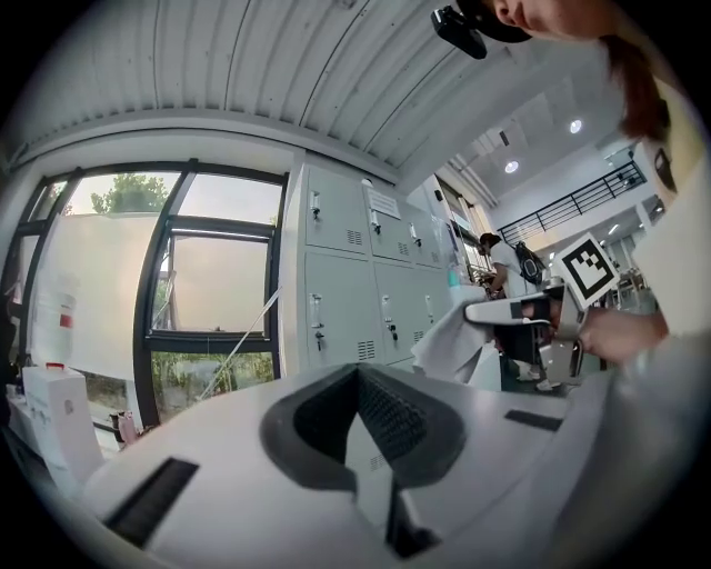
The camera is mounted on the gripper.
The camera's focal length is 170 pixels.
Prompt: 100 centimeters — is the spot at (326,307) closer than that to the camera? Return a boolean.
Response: true

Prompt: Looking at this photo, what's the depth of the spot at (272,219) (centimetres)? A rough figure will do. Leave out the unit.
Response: 137

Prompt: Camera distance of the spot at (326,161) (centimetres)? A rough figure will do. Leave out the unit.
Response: 146

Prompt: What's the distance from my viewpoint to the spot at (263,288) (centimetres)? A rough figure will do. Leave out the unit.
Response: 122

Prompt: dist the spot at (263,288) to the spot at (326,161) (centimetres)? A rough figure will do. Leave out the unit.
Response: 137

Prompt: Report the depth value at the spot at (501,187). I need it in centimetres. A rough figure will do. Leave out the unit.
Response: 458

